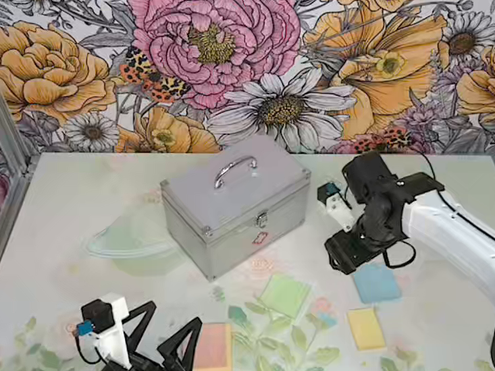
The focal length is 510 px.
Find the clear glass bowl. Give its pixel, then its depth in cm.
(143, 243), 108.0 cm
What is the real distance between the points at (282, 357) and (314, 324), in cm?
9.6
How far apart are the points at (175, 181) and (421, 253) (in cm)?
53.1
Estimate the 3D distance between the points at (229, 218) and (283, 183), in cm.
13.8
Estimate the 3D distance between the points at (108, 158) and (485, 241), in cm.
91.6
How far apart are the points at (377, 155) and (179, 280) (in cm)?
47.4
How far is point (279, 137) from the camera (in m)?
1.247
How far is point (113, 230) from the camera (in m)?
1.110
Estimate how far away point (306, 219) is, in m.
1.109
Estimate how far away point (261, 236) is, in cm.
103.3
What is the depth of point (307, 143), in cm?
125.8
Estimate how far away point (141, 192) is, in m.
1.173
